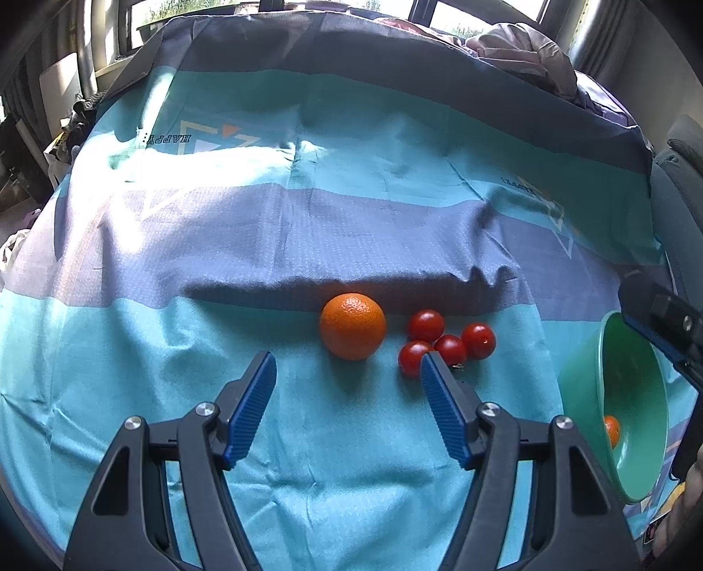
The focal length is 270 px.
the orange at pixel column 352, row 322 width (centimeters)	4.3
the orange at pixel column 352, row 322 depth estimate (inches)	6.5
